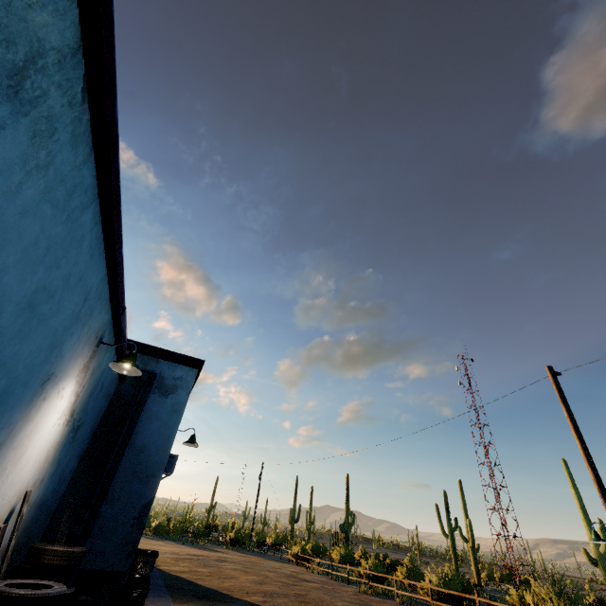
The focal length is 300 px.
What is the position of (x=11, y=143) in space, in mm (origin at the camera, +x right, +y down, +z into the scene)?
(-1663, -911, 1730)

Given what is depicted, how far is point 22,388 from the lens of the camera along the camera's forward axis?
2828 mm

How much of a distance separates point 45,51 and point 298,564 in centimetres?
3390

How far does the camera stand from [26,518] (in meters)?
4.19

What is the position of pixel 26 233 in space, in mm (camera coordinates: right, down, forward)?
(-1938, -489, 2127)

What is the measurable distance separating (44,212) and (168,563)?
61.3 feet

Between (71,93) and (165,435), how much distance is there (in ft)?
22.1

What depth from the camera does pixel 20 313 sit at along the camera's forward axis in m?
2.39

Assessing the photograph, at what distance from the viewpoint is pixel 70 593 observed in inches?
153

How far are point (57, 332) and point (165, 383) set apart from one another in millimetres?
4729

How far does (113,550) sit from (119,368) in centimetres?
375

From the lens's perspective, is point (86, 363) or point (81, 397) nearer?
point (86, 363)

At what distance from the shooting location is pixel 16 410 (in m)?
2.87

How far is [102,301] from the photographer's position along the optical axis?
161 inches

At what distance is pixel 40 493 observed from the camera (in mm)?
4402

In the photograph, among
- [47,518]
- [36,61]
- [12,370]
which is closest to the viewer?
[36,61]

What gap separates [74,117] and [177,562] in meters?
20.2

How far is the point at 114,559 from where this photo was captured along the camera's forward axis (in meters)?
5.53

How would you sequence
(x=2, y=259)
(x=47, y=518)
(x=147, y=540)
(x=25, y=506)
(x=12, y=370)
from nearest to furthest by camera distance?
(x=2, y=259), (x=12, y=370), (x=25, y=506), (x=47, y=518), (x=147, y=540)

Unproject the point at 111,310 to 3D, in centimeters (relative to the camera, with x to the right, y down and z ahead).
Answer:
(-289, 11, 457)

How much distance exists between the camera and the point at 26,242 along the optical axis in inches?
85.1

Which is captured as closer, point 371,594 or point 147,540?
point 371,594

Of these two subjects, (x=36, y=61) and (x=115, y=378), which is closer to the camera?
(x=36, y=61)
